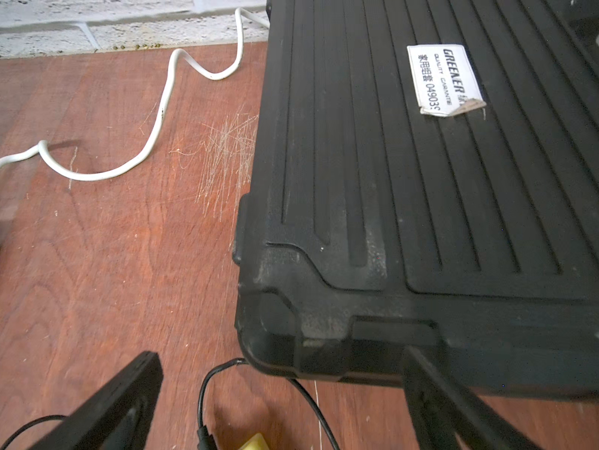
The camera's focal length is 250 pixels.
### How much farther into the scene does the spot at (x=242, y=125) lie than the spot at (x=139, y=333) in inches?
3.0 inches

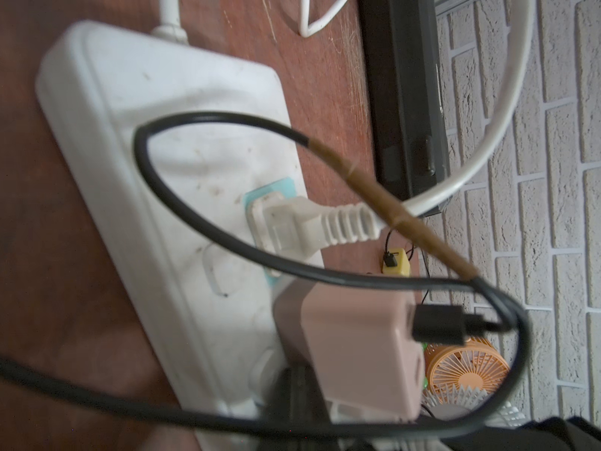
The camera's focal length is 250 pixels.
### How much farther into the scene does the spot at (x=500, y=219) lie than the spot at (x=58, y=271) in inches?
20.2 inches

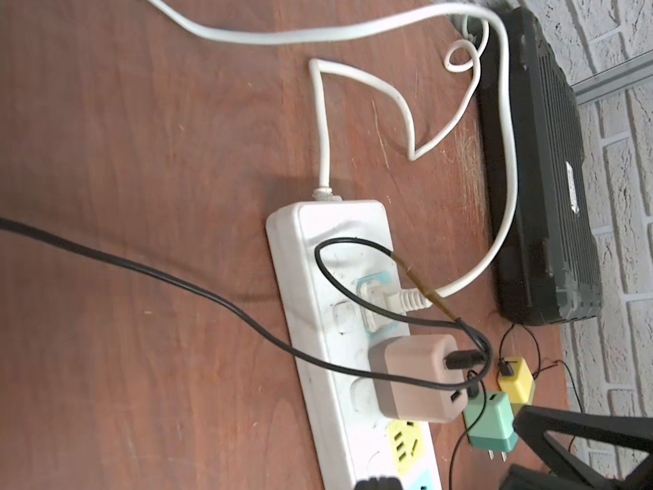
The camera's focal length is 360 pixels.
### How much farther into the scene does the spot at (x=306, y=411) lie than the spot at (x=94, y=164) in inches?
1.7 inches

